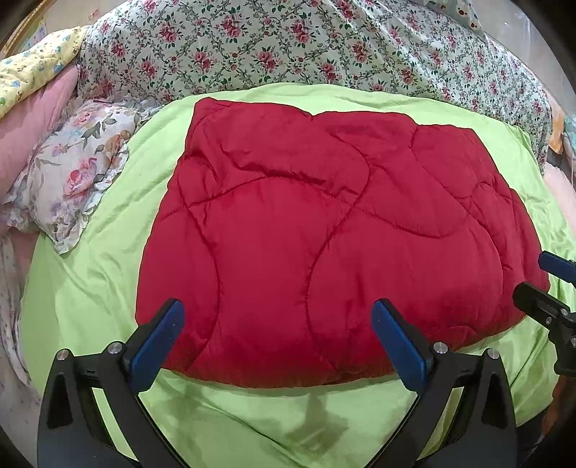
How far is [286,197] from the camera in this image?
0.179 meters

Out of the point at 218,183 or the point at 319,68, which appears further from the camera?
the point at 319,68

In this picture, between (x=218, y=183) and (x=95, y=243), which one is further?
(x=95, y=243)

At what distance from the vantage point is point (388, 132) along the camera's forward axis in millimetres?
224

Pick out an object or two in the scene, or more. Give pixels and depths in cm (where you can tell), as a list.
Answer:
- floral-print duvet (306, 46): 35.5 cm
- pink pillow (32, 118)
- lime-green sheet (90, 281): 24.4 cm
- flowered pillow (76, 173)
- red quilted garment (324, 234): 15.8 cm

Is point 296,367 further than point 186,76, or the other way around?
point 186,76

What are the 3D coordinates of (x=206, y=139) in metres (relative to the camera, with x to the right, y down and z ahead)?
(-0.075, -0.102, 0.211)

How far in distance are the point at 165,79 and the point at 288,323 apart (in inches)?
22.62

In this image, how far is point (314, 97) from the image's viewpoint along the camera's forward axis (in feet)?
1.340

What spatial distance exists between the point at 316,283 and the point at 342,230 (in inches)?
1.71

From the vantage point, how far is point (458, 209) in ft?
0.518

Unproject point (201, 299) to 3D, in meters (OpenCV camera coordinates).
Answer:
(-0.053, 0.045, 0.145)

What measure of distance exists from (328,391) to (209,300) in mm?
146

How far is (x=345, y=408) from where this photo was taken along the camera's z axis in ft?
0.532

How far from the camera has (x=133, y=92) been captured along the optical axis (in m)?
0.402

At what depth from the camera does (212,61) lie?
0.371m

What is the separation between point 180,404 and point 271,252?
19.1 centimetres

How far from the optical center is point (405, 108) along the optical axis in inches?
16.16
